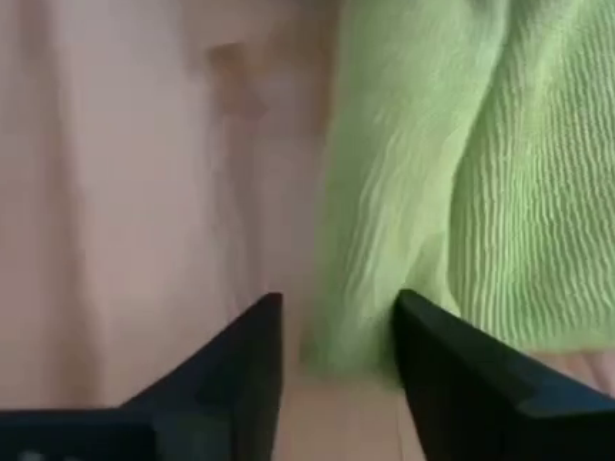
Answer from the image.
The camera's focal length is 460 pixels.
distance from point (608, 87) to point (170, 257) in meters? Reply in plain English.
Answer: 0.128 m or so.
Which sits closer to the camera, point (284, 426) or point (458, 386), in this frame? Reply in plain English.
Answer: That's point (458, 386).
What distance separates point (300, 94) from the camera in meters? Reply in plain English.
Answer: Somewhere near 0.136 m.
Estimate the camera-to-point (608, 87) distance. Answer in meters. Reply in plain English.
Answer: That's 0.127 m.
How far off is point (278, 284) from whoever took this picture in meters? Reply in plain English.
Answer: Depth: 0.126 m.
